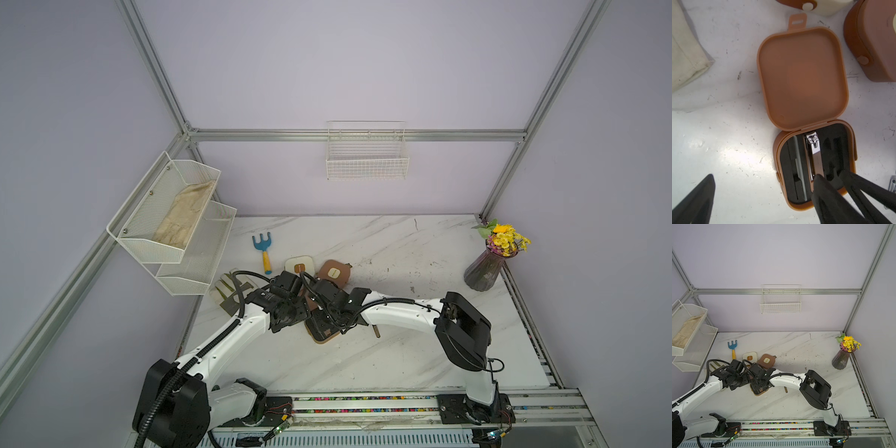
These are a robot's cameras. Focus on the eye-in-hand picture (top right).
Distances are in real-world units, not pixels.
I want to know how far the spot at (800, 175) is from the spot at (862, 65).
=> Close to 16.2 centimeters.
in the picture how much farther away the spot at (746, 171) is than the spot at (703, 9)
=> Depth difference is 4.4 centimeters.
I want to know how far the spot at (862, 65) is from the camera.
=> Its depth is about 18.7 centimeters.
Need depth of the spot at (703, 192) from the camera.
=> The spot at (703, 192) sits about 6.8 centimeters away.
How much distance separates the camera from the spot at (800, 175)?
=> About 17.5 centimeters.
